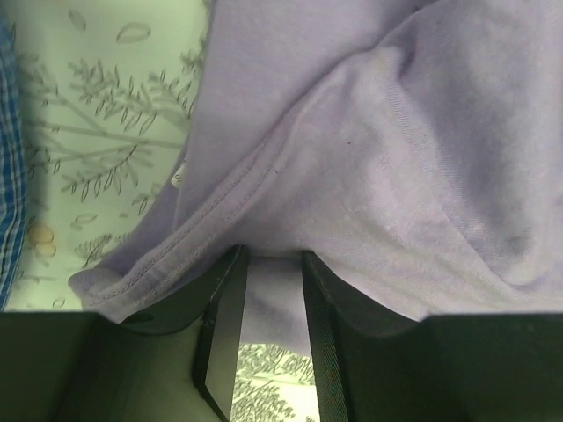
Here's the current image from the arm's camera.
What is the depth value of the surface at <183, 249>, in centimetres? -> 13.5
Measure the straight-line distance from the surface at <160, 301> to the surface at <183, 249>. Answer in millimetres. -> 49
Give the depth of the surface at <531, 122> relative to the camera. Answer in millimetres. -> 120
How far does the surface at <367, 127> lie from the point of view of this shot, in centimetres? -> 12.3
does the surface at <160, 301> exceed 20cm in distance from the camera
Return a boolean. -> False
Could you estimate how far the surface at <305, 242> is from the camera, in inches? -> 5.6
